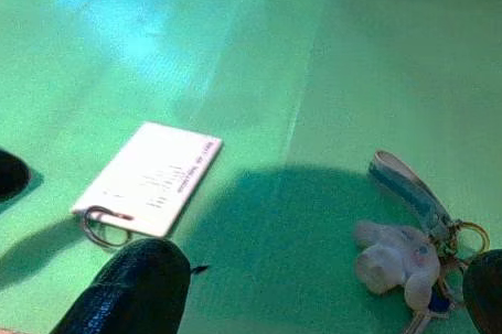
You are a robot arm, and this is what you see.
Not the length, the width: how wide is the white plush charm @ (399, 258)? 1.4 in
